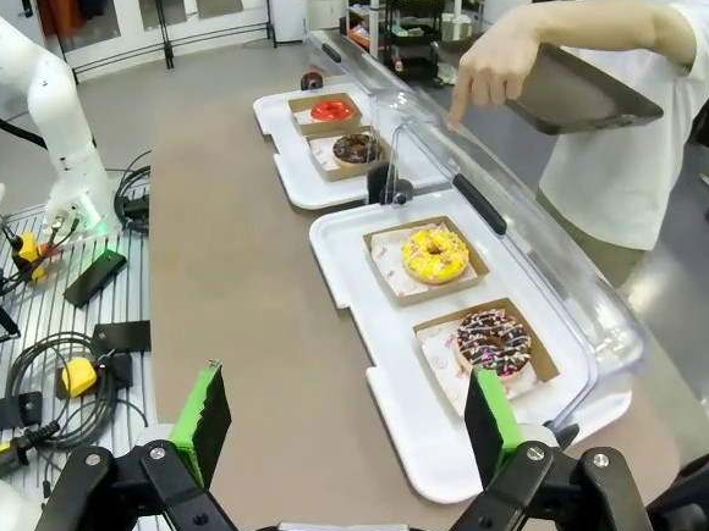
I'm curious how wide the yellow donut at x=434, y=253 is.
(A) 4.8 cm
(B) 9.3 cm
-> B
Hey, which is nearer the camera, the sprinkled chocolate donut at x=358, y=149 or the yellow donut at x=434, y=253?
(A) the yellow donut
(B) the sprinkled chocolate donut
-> A
